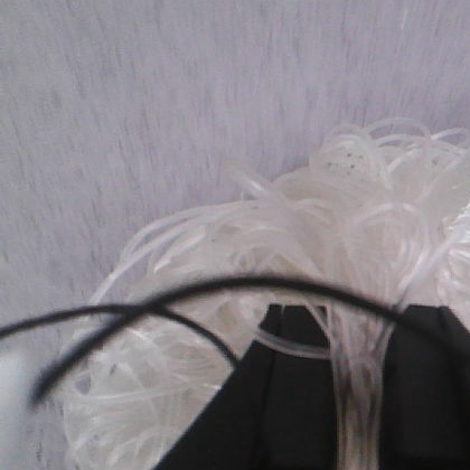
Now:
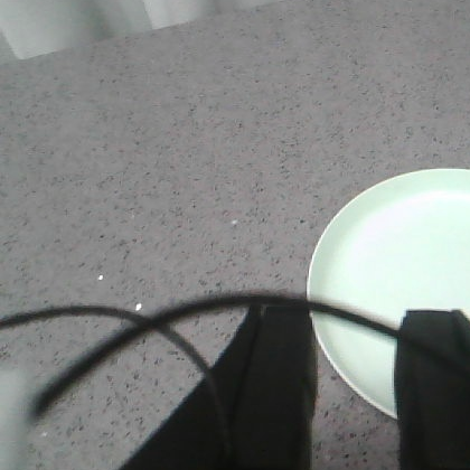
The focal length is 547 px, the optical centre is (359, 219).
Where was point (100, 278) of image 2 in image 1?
out of view
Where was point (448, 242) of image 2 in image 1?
hidden
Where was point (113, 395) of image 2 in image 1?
out of view
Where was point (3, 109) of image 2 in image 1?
out of view
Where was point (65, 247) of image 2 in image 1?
out of view
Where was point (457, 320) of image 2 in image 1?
on the gripper
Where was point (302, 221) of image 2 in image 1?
hidden
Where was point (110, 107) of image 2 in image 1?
out of view
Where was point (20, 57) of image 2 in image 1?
out of view
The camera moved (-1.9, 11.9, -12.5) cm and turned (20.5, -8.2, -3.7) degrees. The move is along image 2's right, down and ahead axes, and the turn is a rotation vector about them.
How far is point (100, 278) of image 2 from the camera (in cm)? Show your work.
In image 1: out of view, so can't triangulate
Estimated depth ≈ 36.7 cm
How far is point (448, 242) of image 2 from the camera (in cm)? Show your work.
In image 1: hidden, so can't triangulate
Estimated depth ≈ 36.9 cm
